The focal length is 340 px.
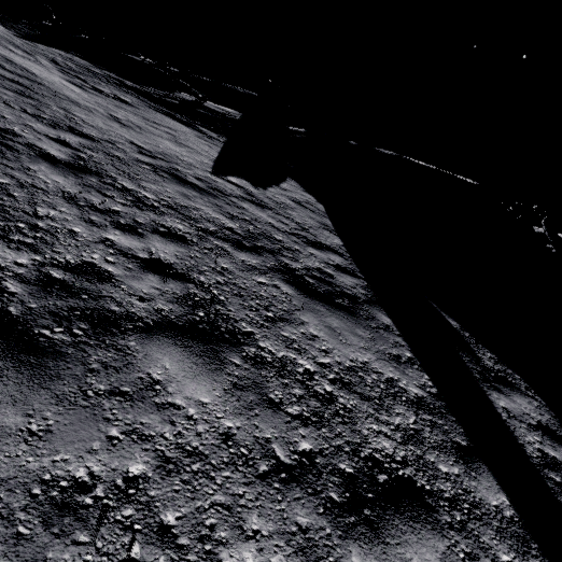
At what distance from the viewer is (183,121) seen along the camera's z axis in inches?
624

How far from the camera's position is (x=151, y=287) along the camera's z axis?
12.0ft

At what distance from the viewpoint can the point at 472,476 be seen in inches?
133

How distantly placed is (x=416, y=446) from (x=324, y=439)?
1104 mm

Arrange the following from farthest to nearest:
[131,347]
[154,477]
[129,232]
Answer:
[129,232]
[131,347]
[154,477]

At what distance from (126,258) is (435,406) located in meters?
4.07

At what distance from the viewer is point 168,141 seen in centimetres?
1050

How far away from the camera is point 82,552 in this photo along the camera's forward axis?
1.55 m

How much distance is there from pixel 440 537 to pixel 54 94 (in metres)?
12.1

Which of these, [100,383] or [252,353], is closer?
[100,383]

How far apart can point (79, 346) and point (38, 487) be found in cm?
110

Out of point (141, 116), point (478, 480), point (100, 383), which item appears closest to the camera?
point (100, 383)

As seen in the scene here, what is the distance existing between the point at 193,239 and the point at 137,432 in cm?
345

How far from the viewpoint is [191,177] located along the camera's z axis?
8.12m

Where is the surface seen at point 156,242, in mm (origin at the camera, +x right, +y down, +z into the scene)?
(-1688, -511, 4599)

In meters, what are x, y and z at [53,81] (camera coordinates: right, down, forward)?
(-6.94, -6.05, 10.45)

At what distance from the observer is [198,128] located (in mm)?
15743

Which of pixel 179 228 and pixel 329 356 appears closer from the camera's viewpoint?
pixel 329 356

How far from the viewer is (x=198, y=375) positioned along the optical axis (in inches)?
113

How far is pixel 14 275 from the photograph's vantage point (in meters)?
2.91

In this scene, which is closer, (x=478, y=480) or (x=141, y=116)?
(x=478, y=480)

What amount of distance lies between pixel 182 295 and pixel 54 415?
1906 mm

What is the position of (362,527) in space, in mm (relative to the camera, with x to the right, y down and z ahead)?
(563, 1721, 2354)
